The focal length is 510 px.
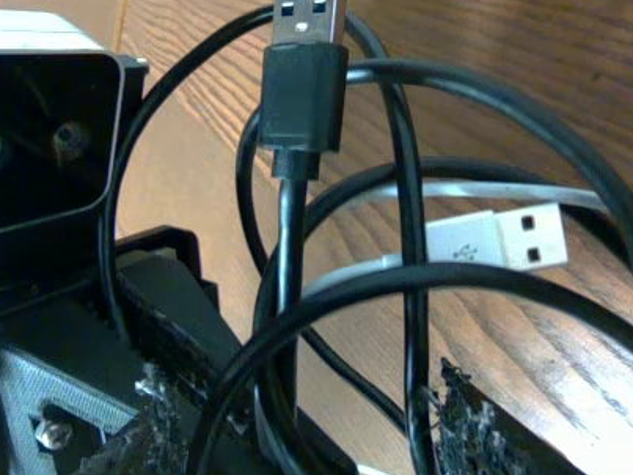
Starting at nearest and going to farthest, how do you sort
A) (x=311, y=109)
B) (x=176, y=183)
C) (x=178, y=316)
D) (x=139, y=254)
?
(x=311, y=109)
(x=178, y=316)
(x=139, y=254)
(x=176, y=183)

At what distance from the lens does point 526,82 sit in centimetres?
18.6

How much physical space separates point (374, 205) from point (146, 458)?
0.619 ft

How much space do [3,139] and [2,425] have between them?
70mm

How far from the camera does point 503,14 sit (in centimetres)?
19.5

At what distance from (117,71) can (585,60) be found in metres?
0.146

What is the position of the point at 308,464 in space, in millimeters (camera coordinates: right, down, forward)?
(-2, 44, 97)

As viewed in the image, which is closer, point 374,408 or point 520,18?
point 520,18

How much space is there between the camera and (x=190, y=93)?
43.7 cm

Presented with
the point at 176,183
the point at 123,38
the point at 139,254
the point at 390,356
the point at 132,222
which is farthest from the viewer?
the point at 123,38

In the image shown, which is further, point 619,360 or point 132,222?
point 132,222

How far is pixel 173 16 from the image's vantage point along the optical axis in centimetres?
47.2

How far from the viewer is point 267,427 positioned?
9.9 centimetres

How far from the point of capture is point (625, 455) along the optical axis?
157 mm

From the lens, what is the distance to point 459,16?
211 millimetres

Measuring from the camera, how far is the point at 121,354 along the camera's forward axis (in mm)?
116

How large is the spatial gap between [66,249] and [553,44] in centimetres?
17.0

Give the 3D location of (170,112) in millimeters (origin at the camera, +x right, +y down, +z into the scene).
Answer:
(-137, -117, 475)

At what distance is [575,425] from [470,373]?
43 millimetres

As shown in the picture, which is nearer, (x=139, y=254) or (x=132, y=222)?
(x=139, y=254)

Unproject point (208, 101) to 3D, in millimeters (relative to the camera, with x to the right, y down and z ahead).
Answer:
(-87, -109, 407)

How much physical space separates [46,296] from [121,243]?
0.035m

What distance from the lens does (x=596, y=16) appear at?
16.8 centimetres
